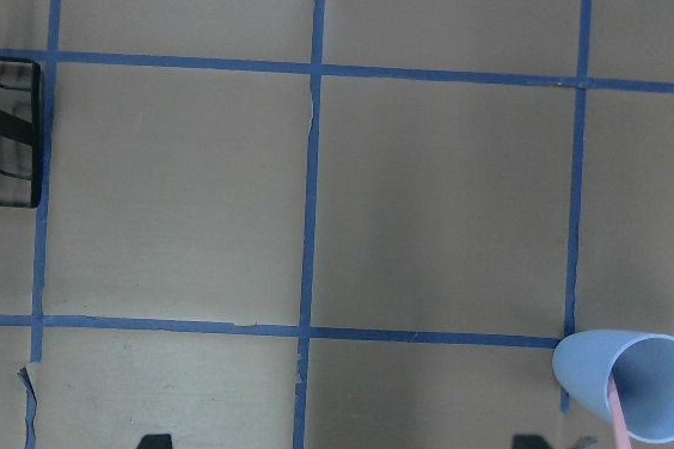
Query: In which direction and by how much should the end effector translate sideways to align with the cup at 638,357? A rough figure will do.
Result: 27cm to the right, more or less.
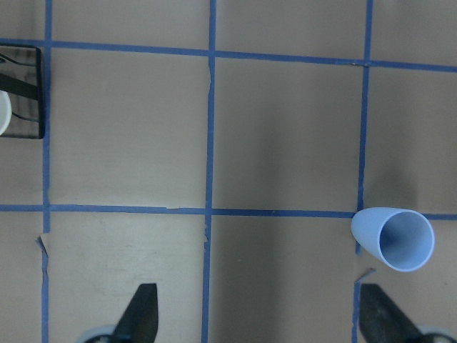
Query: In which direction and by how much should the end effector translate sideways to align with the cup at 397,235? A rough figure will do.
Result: 24cm to the right, more or less.
